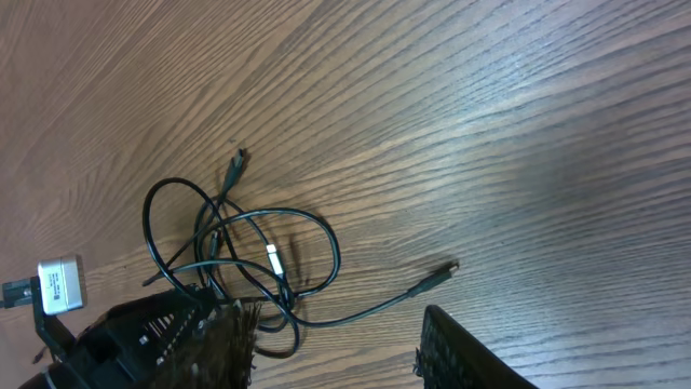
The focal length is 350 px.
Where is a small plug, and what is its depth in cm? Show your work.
Location: (445, 273)
Edges: (408, 294), (458, 266)
Span in the image = √((458 - 408)² + (294 - 266)²) = 57 px
Real span ≈ 4.7 cm
Distance from the camera = focal length · real span / span in the image = 350 · 4.7 / 57 = 28.9 cm
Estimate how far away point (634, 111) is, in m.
0.19
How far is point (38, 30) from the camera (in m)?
0.46
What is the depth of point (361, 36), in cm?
25.8
